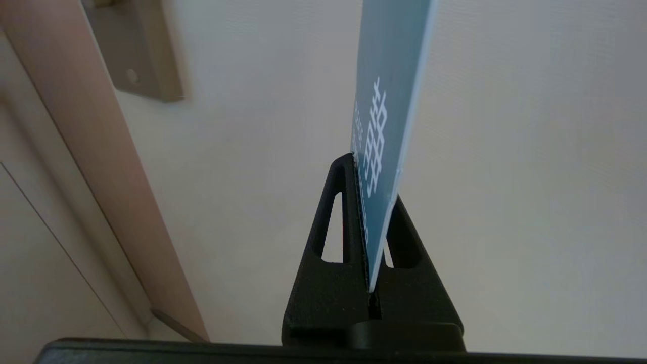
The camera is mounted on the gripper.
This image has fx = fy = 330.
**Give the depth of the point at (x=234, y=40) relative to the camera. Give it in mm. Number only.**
240

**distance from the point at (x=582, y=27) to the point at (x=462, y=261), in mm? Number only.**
159

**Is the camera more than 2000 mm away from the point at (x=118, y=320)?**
no

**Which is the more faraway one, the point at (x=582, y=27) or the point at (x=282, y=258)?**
point at (x=282, y=258)

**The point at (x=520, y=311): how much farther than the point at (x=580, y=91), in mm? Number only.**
80

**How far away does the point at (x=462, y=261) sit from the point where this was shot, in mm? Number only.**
238

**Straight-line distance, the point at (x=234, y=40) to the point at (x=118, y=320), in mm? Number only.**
901

